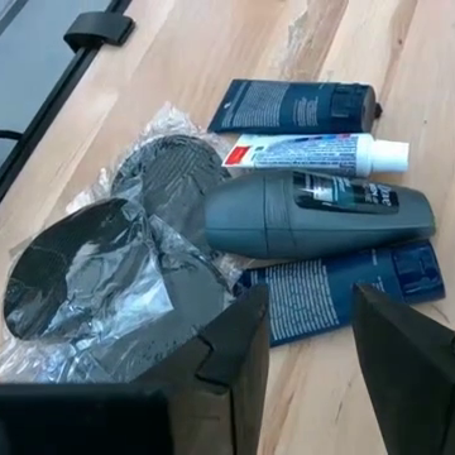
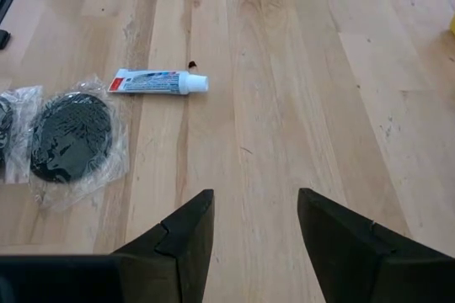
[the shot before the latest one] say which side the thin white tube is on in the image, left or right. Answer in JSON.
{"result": "right"}

